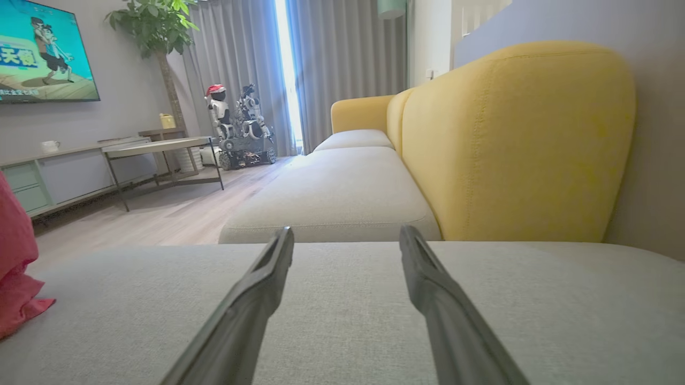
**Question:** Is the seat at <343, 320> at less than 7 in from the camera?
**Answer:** Nope.

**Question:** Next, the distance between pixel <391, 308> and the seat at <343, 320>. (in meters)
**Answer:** 0.052 m.

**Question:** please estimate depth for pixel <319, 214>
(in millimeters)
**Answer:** 650 mm.

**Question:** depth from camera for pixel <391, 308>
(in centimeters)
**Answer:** 27.6 cm.

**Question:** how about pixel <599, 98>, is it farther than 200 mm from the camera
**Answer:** Yep.

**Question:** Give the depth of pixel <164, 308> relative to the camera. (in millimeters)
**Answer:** 306 mm.

